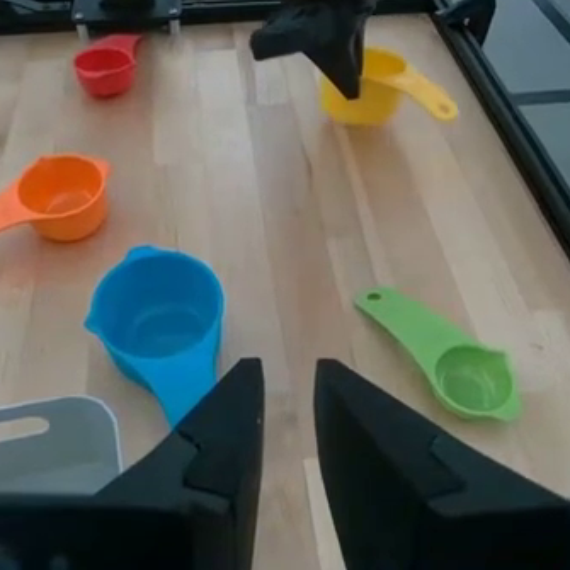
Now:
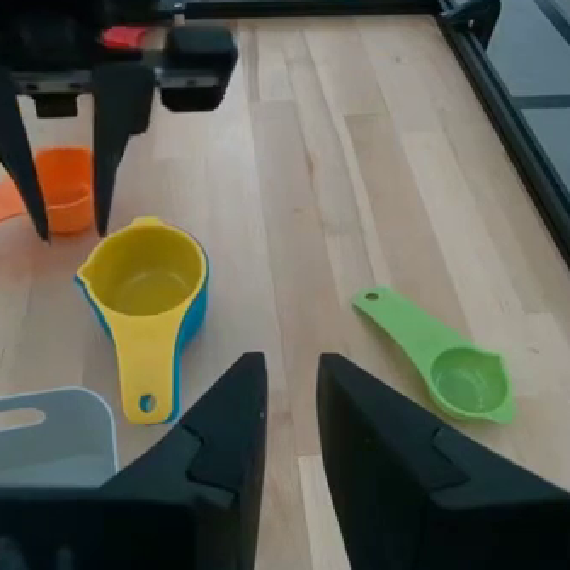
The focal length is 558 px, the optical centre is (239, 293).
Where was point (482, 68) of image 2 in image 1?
[479, 65]
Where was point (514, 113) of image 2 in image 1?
[512, 109]
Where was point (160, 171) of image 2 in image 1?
[159, 176]
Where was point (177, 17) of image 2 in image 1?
[173, 24]
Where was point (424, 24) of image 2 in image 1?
[419, 23]
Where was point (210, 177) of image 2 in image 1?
[209, 182]
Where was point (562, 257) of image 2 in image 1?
[564, 252]
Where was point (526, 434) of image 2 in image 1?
[532, 431]
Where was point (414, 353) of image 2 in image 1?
[417, 352]
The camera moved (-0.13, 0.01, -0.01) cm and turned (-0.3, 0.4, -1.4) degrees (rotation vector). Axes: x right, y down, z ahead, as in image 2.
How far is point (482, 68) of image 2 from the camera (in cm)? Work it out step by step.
Match in image 1: (479, 65)
Lens distortion: small
Without the rotation = (479, 65) rotated by (0.3, -0.4, 1.4) degrees = (480, 68)
Disparity in x = 480 - 482 = -2 px, too small to triangulate
Depth: about 58.4 cm
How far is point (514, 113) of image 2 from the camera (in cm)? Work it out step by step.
Match in image 1: (512, 109)
Lens distortion: small
Without the rotation = (512, 109) rotated by (0.3, -0.4, 1.4) degrees = (512, 113)
Disparity in x = 512 - 514 = -2 px, too small to triangulate
Depth: about 53.8 cm
